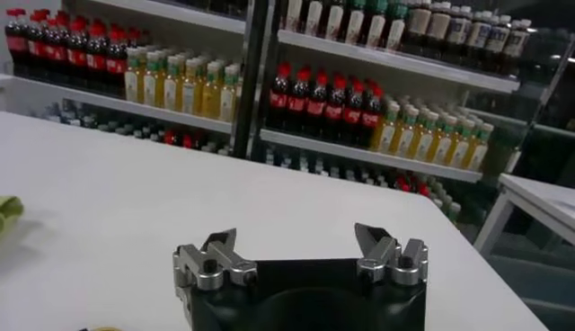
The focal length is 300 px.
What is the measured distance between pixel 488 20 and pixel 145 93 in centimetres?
124.6

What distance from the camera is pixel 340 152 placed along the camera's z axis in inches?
44.89

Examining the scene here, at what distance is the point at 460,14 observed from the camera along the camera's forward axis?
1009 millimetres

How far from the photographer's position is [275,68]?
109.6 centimetres

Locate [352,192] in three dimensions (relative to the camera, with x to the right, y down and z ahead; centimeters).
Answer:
(12.8, 4.9, 61.9)

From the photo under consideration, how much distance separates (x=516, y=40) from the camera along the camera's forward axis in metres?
1.020

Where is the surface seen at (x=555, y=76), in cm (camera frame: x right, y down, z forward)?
(84.0, -29.2, 93.8)

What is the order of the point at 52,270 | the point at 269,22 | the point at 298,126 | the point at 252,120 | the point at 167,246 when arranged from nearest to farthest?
the point at 52,270
the point at 167,246
the point at 269,22
the point at 252,120
the point at 298,126

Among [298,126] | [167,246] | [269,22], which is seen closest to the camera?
[167,246]

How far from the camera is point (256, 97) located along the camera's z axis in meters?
1.012

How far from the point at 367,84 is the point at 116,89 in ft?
3.215

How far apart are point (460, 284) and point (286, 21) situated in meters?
0.953

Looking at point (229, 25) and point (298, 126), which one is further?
point (298, 126)

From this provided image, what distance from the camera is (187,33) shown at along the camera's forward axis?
1.322 meters

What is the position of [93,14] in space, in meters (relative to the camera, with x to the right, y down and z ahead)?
(-0.884, -0.691, 1.324)

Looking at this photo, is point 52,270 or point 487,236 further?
point 487,236

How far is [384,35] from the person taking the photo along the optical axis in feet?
3.456

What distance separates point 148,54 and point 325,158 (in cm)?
82.4

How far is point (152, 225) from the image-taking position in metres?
0.397

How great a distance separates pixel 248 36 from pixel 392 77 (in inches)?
28.99

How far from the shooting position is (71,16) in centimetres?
131.2

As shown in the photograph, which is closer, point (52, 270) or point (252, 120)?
point (52, 270)

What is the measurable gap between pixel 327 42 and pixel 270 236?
0.813m
